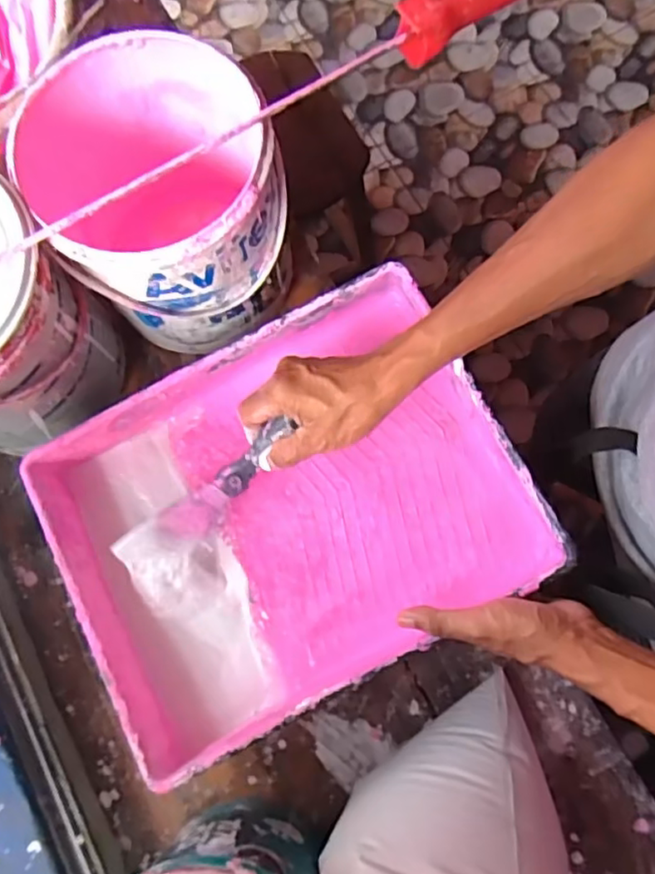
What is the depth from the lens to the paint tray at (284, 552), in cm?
51.4
